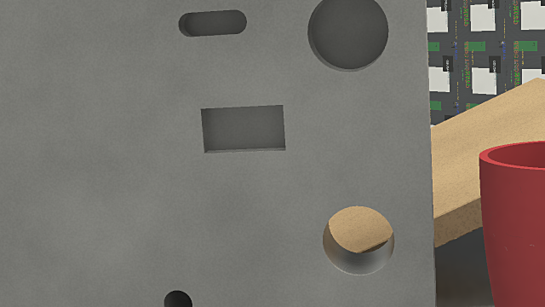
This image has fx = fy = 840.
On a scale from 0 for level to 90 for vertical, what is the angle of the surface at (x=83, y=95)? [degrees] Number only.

90

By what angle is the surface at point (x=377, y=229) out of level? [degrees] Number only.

23

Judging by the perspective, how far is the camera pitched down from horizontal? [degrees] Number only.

9

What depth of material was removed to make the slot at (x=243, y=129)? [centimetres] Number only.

0.7

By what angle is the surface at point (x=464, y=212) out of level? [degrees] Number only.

90

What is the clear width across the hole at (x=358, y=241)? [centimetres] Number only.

2.6

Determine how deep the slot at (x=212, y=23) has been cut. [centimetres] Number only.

0.9

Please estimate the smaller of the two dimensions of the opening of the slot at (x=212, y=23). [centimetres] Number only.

0.9

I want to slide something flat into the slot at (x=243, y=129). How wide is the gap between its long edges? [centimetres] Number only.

1.7

